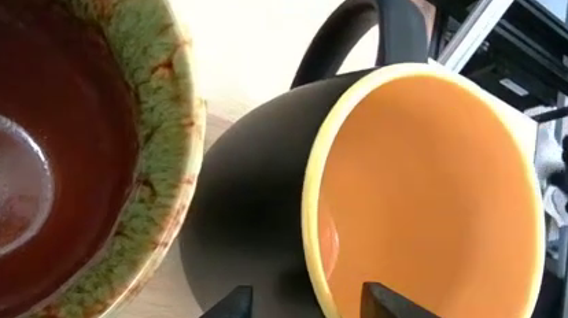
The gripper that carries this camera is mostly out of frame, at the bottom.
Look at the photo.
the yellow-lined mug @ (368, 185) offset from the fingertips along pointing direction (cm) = 9.2
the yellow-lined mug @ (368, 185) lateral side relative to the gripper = right
